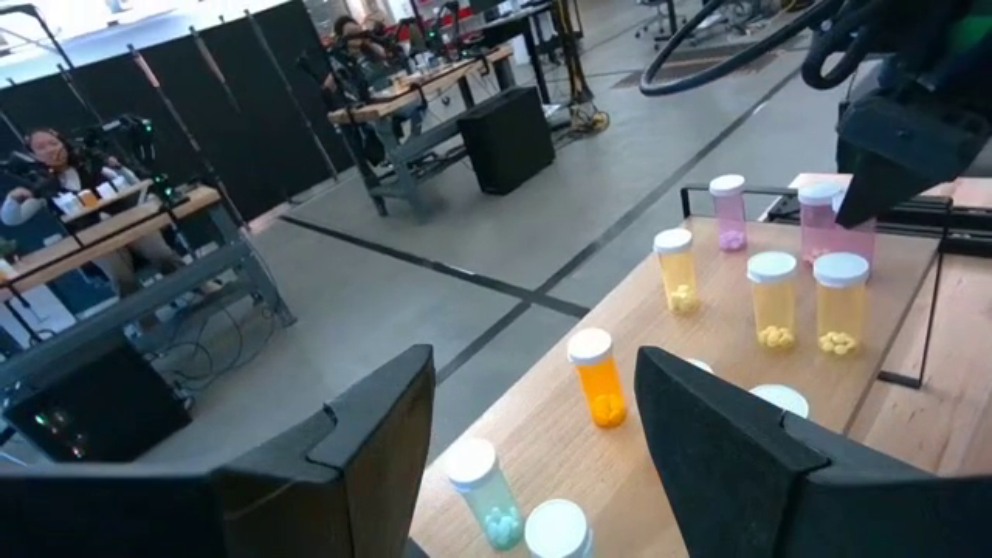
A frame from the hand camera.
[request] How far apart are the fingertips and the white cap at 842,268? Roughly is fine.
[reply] Close to 25 cm.
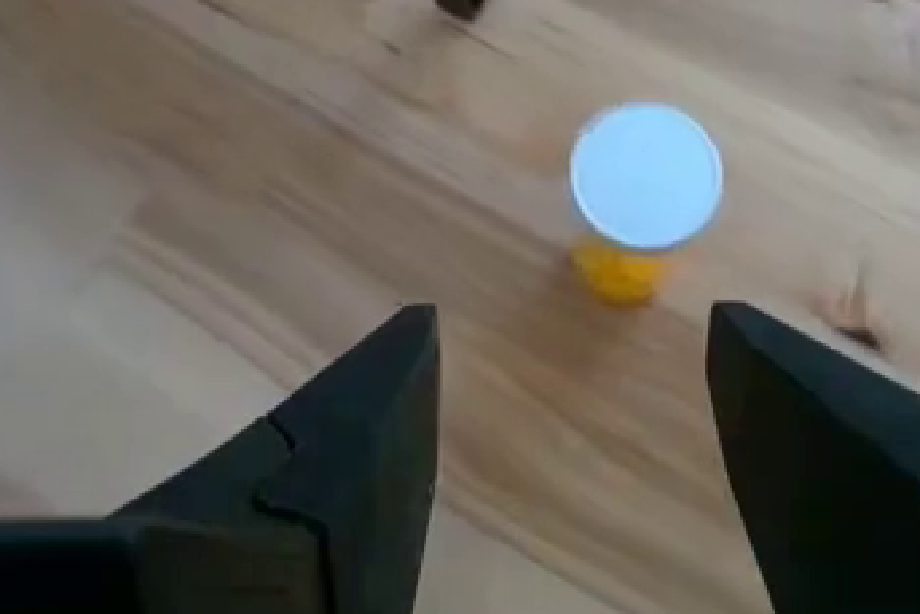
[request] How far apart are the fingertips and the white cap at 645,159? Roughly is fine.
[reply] Close to 5 cm.
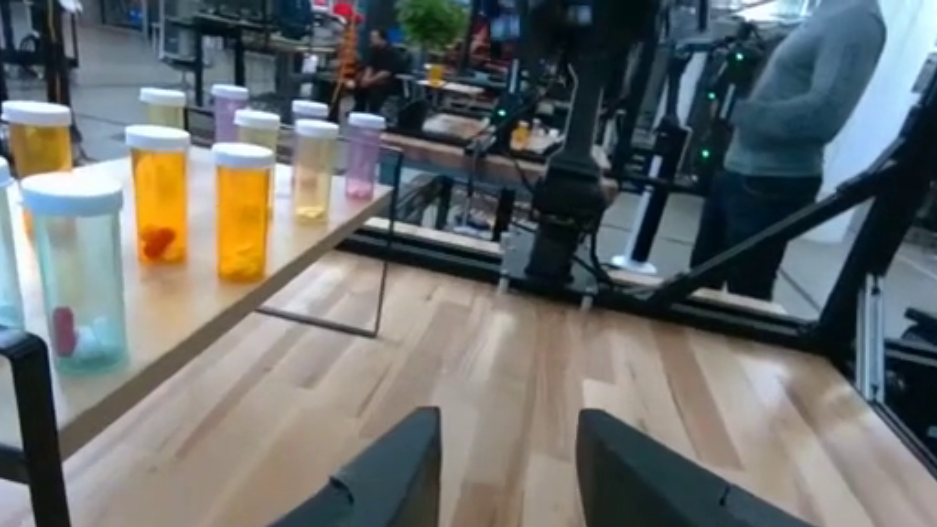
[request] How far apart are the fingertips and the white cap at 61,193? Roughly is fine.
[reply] Close to 15 cm.
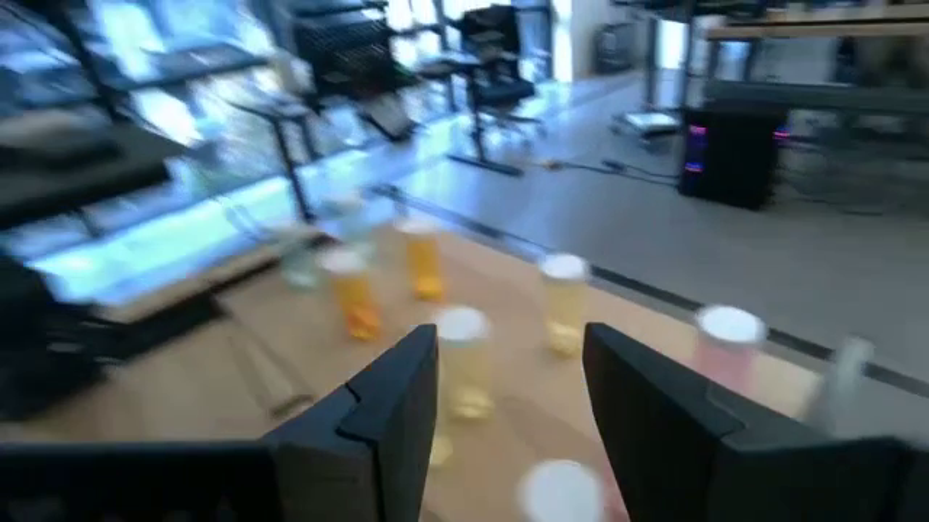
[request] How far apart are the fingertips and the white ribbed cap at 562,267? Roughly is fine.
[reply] Close to 17 cm.
